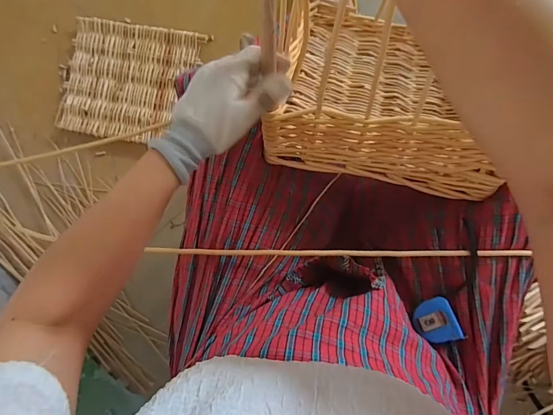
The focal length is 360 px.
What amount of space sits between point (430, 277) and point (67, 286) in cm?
41.9

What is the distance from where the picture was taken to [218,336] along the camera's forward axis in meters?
0.44

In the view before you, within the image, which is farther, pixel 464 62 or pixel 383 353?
pixel 383 353

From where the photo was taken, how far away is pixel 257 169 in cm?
49.3

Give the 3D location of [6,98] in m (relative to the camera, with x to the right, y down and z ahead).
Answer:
(-0.664, -0.267, 0.887)

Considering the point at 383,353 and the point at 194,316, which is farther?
the point at 194,316

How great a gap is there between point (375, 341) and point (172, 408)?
23.6 cm

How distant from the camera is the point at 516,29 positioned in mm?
179

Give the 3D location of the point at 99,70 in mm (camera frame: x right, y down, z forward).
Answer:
(-426, -329, 876)

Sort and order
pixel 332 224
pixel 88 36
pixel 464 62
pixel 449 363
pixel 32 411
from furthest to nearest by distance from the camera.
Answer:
pixel 88 36
pixel 332 224
pixel 449 363
pixel 32 411
pixel 464 62

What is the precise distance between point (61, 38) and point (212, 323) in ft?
2.71

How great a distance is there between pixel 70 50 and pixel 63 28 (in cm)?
5.1

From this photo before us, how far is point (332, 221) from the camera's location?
611 mm

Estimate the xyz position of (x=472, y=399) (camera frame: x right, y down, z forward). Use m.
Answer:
(0.232, 0.227, 0.429)

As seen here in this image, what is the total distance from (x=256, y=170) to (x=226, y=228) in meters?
0.09

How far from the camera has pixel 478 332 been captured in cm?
44.5

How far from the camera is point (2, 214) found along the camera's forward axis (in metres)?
0.91

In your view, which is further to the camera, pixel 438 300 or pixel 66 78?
pixel 66 78

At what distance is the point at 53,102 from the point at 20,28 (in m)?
0.19

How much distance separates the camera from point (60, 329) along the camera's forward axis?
311mm

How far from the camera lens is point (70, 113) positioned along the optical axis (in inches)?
34.10

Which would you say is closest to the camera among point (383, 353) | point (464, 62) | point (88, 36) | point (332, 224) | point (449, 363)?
point (464, 62)

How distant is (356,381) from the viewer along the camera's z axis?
262mm
